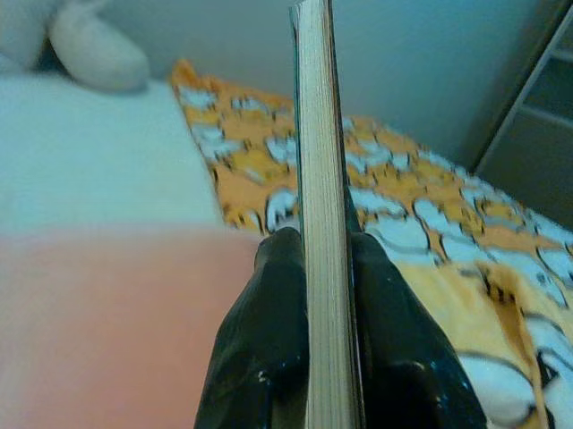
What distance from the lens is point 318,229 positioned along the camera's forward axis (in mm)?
83

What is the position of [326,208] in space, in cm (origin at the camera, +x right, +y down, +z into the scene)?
(0.9, -0.1, 8.5)

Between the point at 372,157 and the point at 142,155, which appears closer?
the point at 142,155

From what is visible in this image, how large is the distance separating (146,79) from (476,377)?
0.927 metres

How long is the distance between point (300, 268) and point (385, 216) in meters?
0.604

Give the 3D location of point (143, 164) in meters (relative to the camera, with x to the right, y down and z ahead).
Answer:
(-0.244, -0.086, 0.611)

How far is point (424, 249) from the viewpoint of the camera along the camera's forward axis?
58.4cm

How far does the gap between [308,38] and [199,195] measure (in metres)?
0.484

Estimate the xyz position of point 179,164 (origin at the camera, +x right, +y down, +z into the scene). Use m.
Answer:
(-0.194, -0.090, 0.645)

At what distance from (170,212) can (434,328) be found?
1.607 feet

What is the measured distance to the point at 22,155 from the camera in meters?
0.529

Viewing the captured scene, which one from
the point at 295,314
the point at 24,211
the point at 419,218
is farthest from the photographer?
the point at 419,218

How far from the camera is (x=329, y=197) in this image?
3.39 inches

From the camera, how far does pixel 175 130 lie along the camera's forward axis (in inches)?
30.21

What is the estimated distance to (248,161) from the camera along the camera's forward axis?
701 millimetres

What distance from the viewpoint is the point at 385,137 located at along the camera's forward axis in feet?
3.774

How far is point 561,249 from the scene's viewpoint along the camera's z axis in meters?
0.754

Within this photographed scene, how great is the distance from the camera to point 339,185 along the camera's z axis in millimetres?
89

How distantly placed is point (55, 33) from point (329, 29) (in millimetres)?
947

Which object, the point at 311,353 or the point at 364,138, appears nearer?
the point at 311,353

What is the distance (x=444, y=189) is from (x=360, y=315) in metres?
0.887

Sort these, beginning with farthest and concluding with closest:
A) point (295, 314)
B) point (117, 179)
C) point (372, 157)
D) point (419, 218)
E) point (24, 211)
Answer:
point (372, 157) → point (419, 218) → point (117, 179) → point (24, 211) → point (295, 314)

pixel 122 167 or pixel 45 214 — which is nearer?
pixel 45 214
